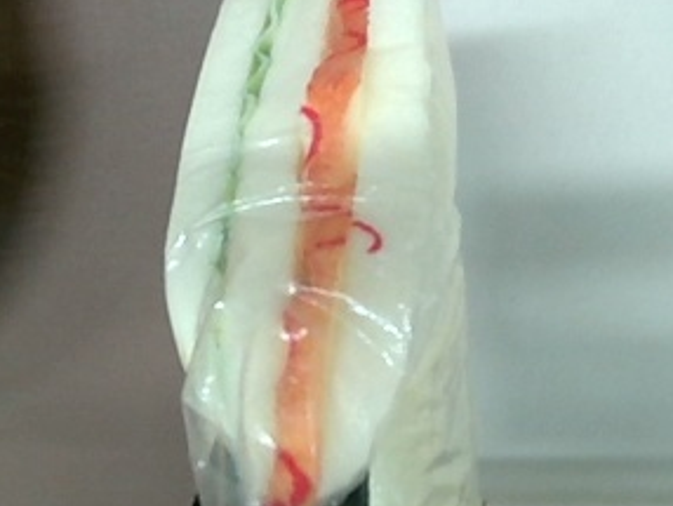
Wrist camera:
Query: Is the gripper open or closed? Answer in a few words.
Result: Can't tell from this view.
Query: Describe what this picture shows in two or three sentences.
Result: A wrapped sandwich with white bread fills the middle of the view, with a thin pale green layer and an orange-red layer showing between the slices. Small curly red strands sit along the orange layer, and the shiny clear wrapping catches the light. The background is plain grey and blurry, with a darker patch on the left.
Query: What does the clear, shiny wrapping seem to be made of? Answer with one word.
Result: Plastic
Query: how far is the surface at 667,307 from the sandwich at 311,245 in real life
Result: 239 millimeters
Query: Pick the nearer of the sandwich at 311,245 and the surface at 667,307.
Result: the sandwich at 311,245
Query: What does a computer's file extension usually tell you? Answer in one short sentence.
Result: It usually indicates what type of file it is.
